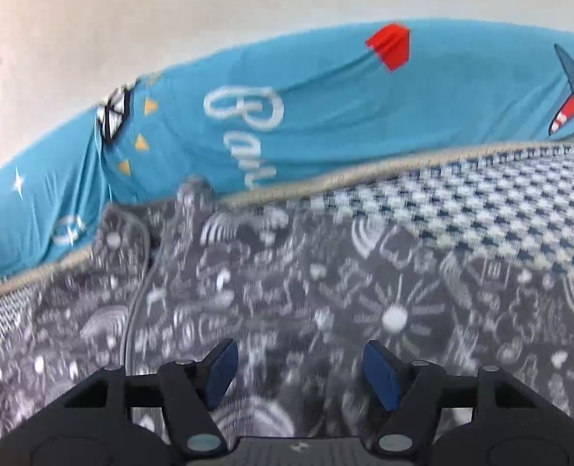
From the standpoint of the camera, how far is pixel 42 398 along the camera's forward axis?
193 millimetres

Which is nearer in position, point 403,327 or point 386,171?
point 403,327

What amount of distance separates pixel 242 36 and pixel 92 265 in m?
0.335

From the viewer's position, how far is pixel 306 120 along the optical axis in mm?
339

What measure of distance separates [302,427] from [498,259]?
180 mm

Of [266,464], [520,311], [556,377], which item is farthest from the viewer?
[520,311]

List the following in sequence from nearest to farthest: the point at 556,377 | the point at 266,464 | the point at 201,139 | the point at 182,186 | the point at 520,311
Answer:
the point at 266,464, the point at 556,377, the point at 520,311, the point at 182,186, the point at 201,139

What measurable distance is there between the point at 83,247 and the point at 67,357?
0.207m

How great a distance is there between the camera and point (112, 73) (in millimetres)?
384

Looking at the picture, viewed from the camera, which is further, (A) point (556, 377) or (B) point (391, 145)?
(B) point (391, 145)

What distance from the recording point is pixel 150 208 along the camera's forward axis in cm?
35.1

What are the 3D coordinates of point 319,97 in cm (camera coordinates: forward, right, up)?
(33.0, 3.4, 14.7)

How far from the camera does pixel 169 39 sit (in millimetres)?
368

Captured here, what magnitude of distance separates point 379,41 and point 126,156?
1.046ft

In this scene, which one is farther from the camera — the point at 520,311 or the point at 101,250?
the point at 101,250

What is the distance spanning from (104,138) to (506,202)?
0.447m

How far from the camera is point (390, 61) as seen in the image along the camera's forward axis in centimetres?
31.4

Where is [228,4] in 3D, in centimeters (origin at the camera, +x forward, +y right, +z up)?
(34.8, -7.8, 30.4)

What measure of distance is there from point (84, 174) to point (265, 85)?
0.253 meters

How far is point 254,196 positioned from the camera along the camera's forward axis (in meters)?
0.354

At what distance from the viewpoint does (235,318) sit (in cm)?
21.4

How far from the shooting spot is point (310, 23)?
36.7cm

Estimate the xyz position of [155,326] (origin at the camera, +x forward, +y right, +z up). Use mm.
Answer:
(229, -101, -70)
